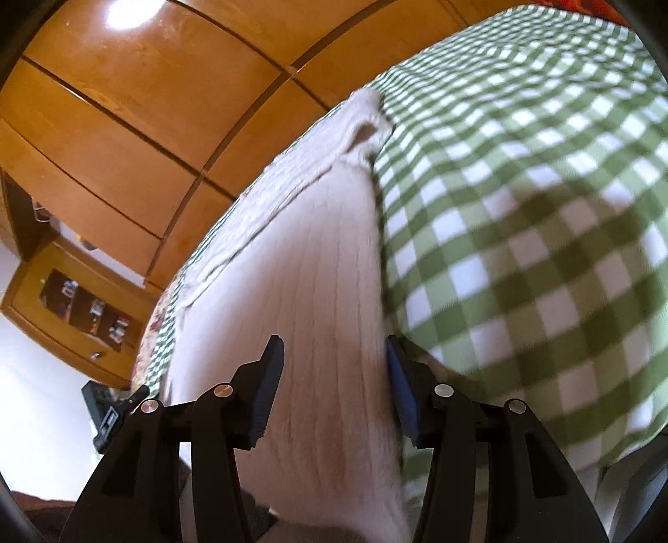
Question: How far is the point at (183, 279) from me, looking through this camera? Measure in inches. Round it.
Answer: 28 in

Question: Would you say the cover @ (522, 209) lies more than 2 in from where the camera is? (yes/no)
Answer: Yes

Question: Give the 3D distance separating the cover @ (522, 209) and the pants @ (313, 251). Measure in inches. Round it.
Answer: 6 in

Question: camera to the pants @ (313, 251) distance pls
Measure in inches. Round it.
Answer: 8 in

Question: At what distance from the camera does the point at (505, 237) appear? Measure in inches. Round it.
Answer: 4 in

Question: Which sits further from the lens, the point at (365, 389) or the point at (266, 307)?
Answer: The point at (266, 307)

